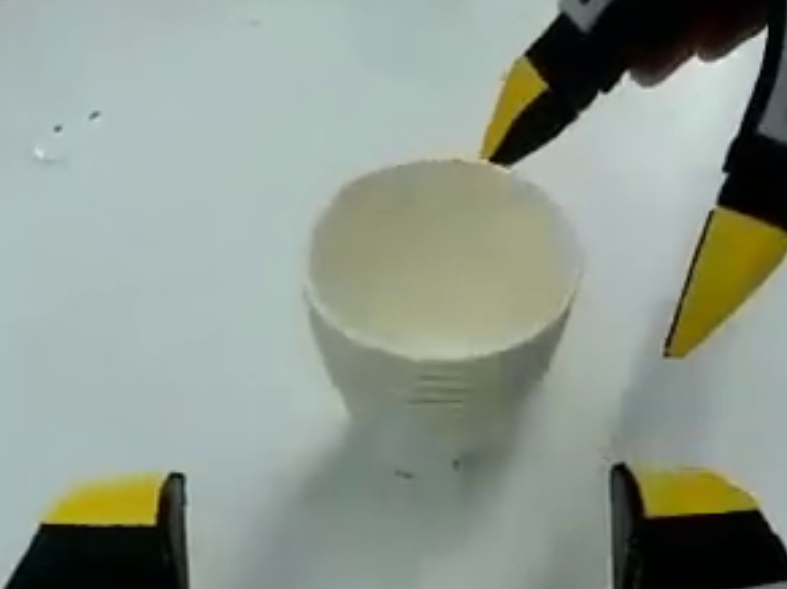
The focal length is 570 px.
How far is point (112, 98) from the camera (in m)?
0.450
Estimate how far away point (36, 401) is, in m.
0.233
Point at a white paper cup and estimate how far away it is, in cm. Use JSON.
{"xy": [444, 266], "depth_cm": 15.4}
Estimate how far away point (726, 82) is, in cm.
44.8
